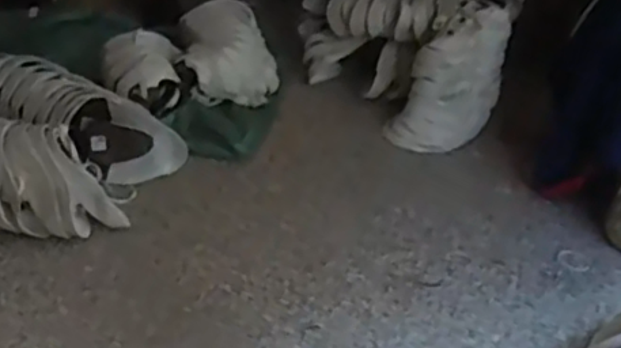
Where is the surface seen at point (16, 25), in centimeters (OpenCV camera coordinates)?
(-64.9, -33.0, 166.5)

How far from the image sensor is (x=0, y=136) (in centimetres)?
125.3

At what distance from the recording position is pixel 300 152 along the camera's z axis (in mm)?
1550

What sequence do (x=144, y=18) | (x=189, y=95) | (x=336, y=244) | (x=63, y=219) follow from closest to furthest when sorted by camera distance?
(x=63, y=219) < (x=336, y=244) < (x=189, y=95) < (x=144, y=18)

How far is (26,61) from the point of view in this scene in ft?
4.717

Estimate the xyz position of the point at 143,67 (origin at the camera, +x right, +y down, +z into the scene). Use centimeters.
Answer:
(-33.6, -21.5, 153.4)

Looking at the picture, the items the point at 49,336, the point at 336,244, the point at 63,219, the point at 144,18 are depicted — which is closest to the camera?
the point at 49,336

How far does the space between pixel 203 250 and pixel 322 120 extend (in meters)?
0.531

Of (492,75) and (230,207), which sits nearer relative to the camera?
(230,207)

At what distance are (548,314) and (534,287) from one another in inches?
2.46

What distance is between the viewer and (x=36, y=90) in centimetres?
138.7

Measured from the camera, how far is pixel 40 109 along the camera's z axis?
1.377 m

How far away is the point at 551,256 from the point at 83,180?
83.0cm

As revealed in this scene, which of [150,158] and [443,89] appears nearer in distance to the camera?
[150,158]

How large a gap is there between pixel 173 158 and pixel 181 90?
23.2cm

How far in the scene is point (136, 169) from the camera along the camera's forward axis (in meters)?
1.408

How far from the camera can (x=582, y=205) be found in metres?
1.518

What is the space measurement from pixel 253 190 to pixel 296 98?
0.410 m

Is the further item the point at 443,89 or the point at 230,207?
the point at 443,89

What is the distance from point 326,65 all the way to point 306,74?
5.9cm

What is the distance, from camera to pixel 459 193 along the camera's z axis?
1.520 meters

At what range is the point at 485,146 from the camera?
1.702 meters

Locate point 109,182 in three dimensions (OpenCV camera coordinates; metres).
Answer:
(-0.368, 0.016, 1.389)
